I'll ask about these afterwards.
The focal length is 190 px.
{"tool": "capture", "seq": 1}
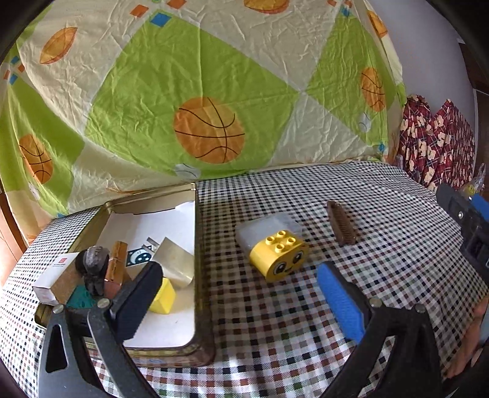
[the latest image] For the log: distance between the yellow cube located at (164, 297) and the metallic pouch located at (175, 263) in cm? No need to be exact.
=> 4
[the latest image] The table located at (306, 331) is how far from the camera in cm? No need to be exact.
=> 13
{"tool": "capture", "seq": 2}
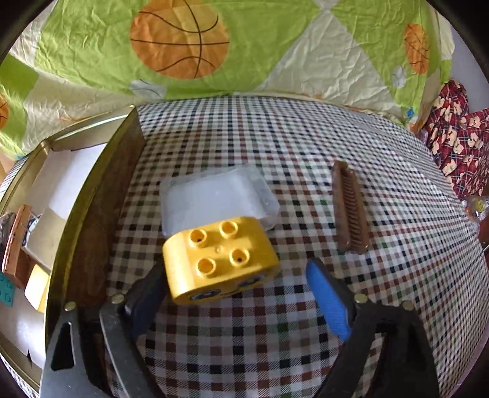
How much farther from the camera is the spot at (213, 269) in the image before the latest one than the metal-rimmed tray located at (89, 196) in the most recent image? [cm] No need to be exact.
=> 12
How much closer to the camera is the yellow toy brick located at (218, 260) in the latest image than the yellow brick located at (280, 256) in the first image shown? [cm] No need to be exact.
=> 9
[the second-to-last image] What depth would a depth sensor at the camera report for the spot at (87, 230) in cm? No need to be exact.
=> 23
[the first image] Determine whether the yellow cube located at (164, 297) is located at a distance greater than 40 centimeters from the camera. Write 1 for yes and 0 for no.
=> 0
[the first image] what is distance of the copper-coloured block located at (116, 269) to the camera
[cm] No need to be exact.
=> 16
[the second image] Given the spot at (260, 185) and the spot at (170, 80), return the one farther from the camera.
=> spot at (170, 80)
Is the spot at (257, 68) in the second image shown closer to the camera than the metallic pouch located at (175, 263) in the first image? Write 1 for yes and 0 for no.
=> 0
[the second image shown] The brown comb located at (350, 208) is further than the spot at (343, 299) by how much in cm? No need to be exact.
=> 7
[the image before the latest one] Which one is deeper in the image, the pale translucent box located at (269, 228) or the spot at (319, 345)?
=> pale translucent box located at (269, 228)
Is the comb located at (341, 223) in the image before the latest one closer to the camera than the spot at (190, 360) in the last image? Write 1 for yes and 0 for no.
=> 0
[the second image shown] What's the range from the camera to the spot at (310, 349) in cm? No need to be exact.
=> 9
